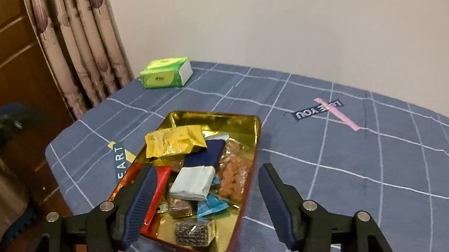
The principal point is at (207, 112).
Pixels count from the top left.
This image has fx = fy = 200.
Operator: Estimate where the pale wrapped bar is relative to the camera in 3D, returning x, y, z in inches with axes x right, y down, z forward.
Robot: (-0.7, 3.4, 9.7)
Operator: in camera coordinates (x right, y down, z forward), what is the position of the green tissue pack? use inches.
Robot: (-4.6, -4.6, 21.5)
